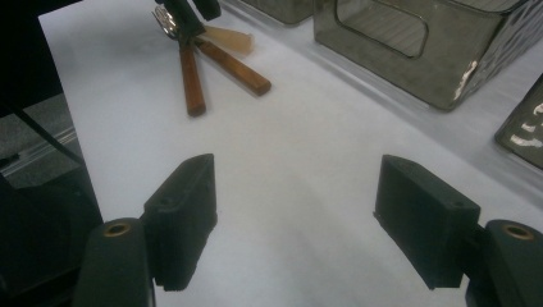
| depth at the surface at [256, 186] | 19.3 cm |
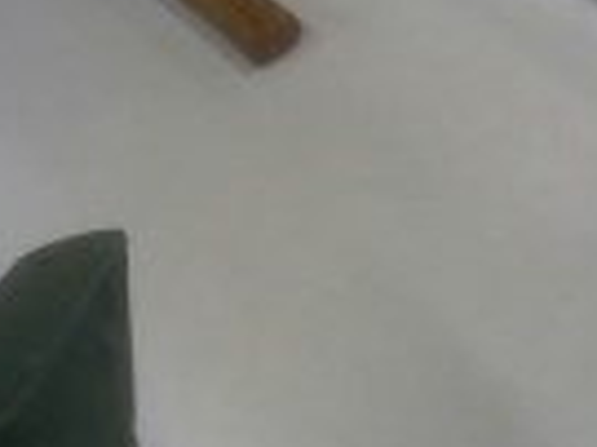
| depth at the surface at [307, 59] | 24.5 cm |
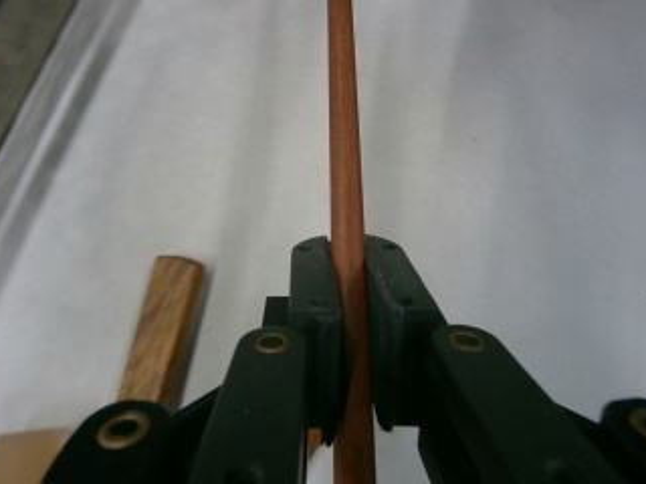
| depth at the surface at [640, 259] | 15.5 cm |
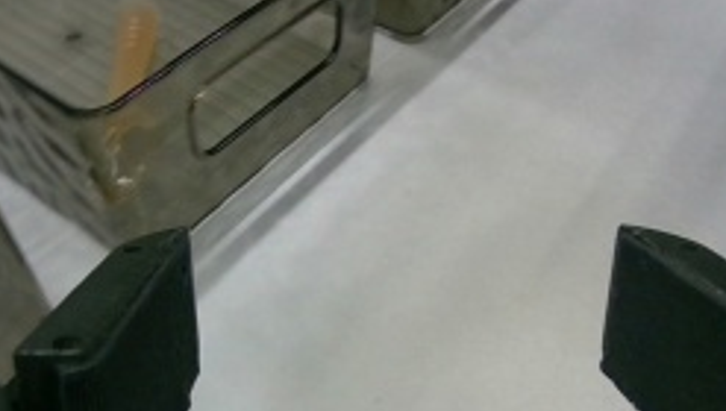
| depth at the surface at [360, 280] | 23.7 cm |
